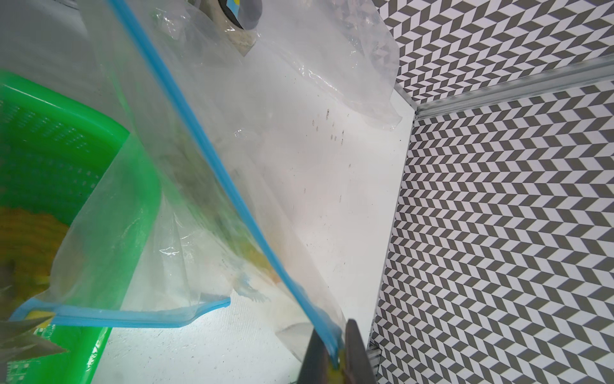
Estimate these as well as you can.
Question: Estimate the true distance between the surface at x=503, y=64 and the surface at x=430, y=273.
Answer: 49.7 cm.

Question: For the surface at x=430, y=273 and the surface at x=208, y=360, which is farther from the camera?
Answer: The surface at x=430, y=273.

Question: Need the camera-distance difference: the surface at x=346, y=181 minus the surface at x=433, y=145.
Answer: -14.3 cm.

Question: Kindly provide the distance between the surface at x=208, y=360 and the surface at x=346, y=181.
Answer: 41.1 cm.

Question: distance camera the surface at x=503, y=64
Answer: 46.3 cm.

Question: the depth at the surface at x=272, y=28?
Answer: 36.3 cm.

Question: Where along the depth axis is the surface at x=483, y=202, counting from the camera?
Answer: 53.8 cm.

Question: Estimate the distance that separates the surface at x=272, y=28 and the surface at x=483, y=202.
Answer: 58.7 cm.

